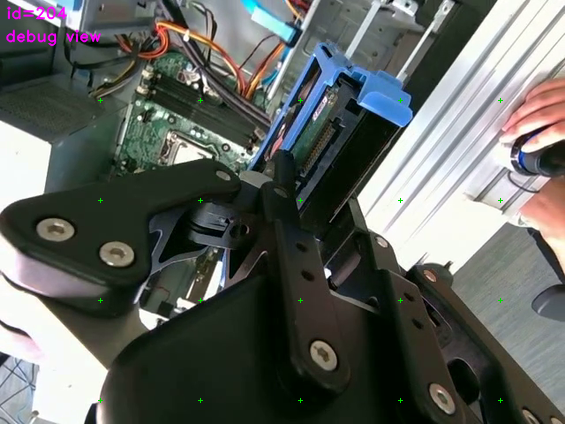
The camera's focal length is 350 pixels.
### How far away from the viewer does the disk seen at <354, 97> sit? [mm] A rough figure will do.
Roughly 129 millimetres.

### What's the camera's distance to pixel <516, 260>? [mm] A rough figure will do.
1483 millimetres.

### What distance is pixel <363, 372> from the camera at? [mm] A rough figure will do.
Maybe 74 millimetres.

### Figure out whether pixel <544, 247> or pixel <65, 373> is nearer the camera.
Pixel <65, 373> sits closer.

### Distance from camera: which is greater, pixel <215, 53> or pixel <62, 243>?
It would be pixel <215, 53>.

